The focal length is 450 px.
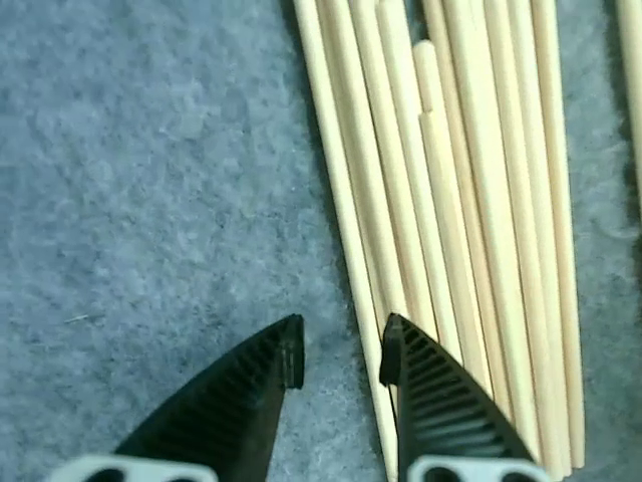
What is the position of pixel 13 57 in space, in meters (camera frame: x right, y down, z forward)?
(-0.082, -0.047, 0.115)

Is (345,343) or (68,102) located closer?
(68,102)

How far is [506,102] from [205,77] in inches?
3.16

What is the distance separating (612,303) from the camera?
14.3 centimetres

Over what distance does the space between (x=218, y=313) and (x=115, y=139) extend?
5.7 centimetres

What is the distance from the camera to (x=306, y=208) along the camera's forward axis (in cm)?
12.9

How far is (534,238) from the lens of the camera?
13.2cm

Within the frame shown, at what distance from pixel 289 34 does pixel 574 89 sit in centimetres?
7.8

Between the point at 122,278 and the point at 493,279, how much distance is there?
0.359 ft

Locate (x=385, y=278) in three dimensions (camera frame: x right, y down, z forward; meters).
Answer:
(0.016, 0.011, 0.133)

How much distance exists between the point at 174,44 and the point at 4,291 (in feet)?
0.28

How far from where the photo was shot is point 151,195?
0.13m

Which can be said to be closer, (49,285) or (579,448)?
(49,285)

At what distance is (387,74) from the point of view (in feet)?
0.39

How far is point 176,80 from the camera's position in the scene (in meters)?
0.12

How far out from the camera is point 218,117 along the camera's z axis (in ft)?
0.40

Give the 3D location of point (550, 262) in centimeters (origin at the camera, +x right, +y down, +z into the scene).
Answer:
(6.5, 0.6, 13.5)

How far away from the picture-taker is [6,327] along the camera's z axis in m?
0.14

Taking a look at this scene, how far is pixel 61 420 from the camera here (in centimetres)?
14.5

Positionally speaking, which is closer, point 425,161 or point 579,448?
point 425,161

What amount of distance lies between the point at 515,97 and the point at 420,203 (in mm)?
37
